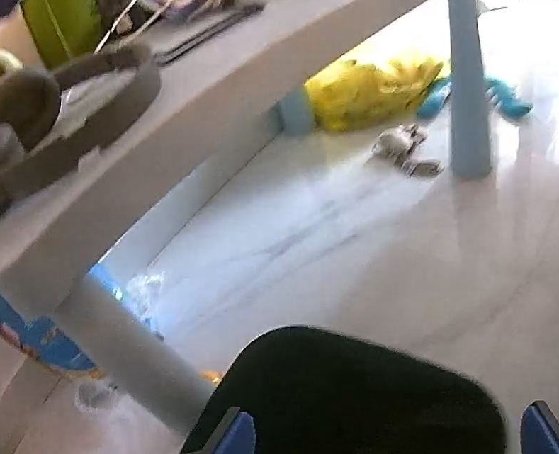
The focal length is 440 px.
The spot at (472, 25) is less than 100 centimeters from camera, true?
(A) Yes
(B) No
A
How far do you reckon the spot at (558, 204) is from the spot at (472, 25)?
(A) 103 centimeters
(B) 36 centimeters
(C) 61 centimeters
(D) 173 centimeters
B
Of the spot at (64, 156) and the spot at (558, 204), which sits deeper in the scene?
(A) the spot at (64, 156)
(B) the spot at (558, 204)
B
is the spot at (205, 218) behind the spot at (145, 96) depth-wise
(A) Yes
(B) No
A
Estimate how far from the lens the spot at (426, 243) is.
(A) 153 centimeters
(B) 72 centimeters
B
How far away does the spot at (181, 401) sit from the point where this was shot?
(A) 25 centimeters
(B) 55 centimeters
(C) 37 centimeters
(D) 17 centimeters
C
